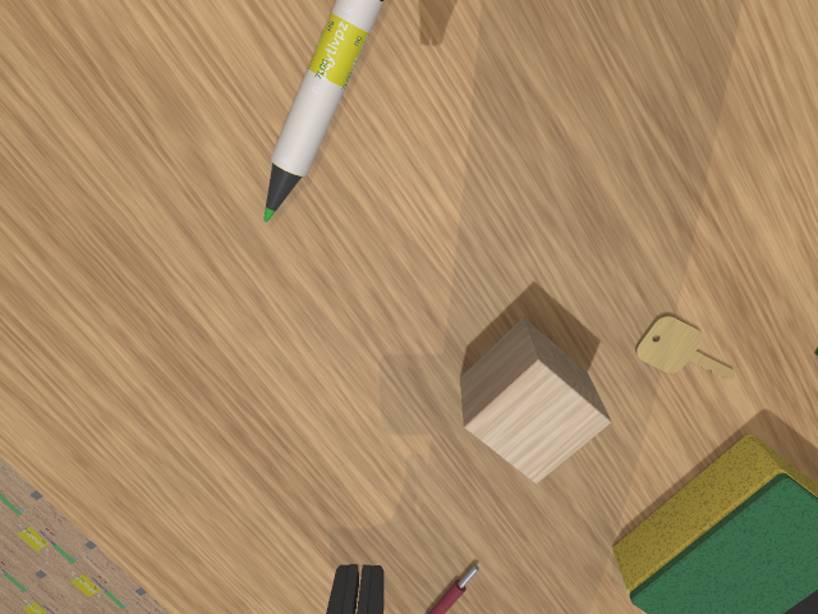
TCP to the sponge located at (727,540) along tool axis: 159 millimetres
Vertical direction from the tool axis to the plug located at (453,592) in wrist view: down
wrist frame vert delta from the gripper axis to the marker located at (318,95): up 72 millimetres
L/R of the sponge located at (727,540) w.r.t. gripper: right
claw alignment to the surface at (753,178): right 163 millimetres, up 36 millimetres
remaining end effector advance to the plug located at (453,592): 194 millimetres
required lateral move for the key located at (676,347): right
